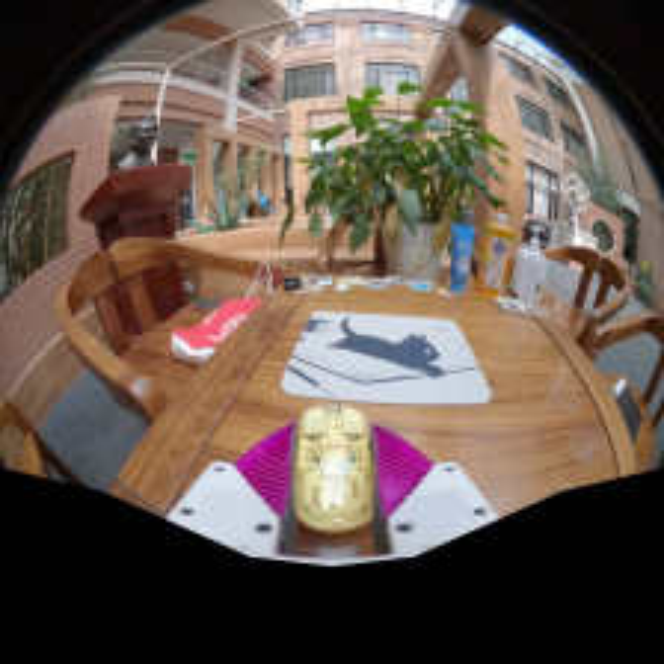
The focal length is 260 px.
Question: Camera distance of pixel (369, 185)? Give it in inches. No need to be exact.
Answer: approximately 34 in

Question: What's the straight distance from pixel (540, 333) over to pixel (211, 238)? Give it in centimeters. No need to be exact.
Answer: approximately 250 cm

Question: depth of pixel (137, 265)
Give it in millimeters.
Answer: approximately 722 mm

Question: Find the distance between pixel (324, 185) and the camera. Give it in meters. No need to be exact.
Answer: approximately 0.99 m

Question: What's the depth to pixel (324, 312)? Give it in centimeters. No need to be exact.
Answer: approximately 47 cm

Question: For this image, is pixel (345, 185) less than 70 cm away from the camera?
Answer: nope

